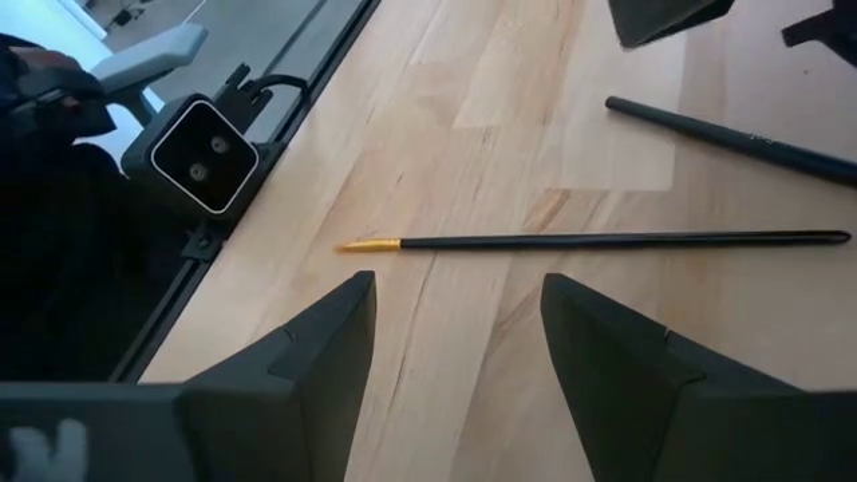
In the gripper's forward direction, the gap from the tips to the thin dark-handled paintbrush near [757, 238] measures 0.02 m.
The lateral correction needed for the thin dark-handled paintbrush near [757, 238] is to the right.
